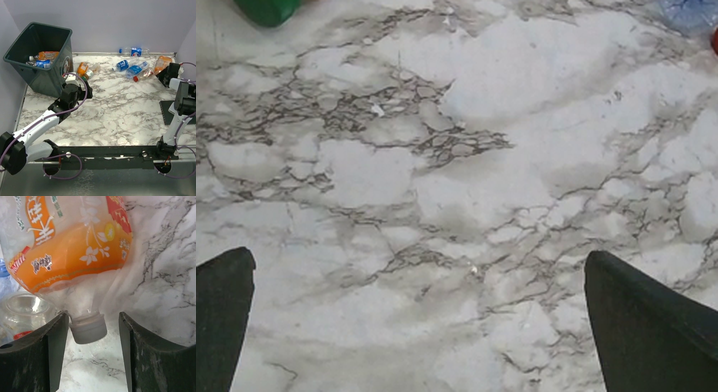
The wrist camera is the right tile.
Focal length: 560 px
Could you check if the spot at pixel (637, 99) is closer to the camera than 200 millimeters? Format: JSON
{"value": false}
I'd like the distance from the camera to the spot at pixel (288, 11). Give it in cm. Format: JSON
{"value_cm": 30.8}
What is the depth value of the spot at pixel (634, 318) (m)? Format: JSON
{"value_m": 0.112}
